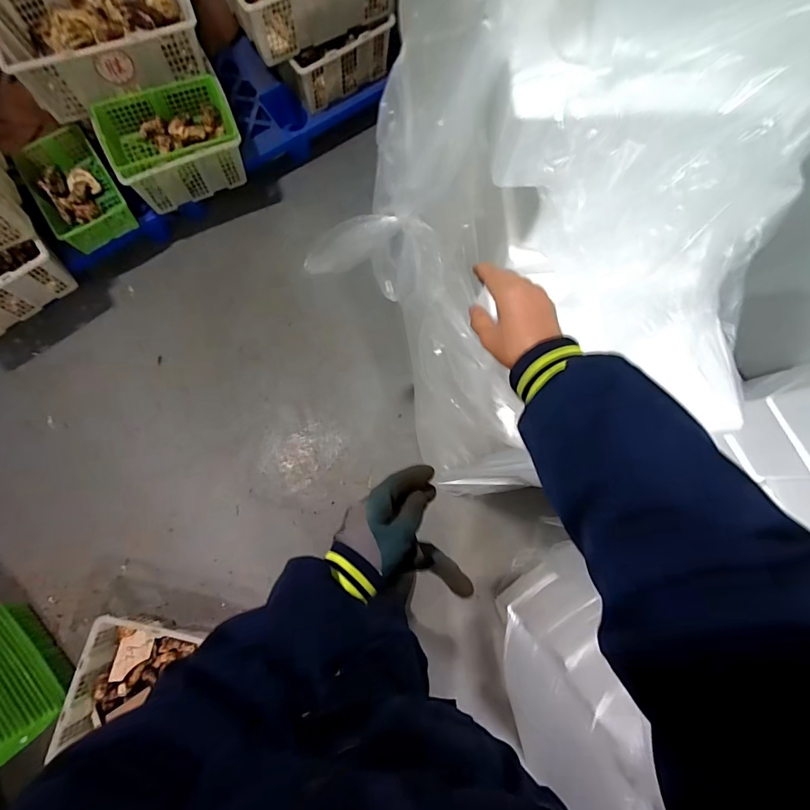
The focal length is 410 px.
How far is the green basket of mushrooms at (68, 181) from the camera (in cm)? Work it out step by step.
Edges: (41, 137), (105, 245)
Physical size ~ 38.4 cm
Size in pixels = sqrt((105 - 41)**2 + (245 - 137)**2) = 126 px
Depth = focal length * physical size / size in pixels = 410 * 38.4 / 126 = 125.0 cm
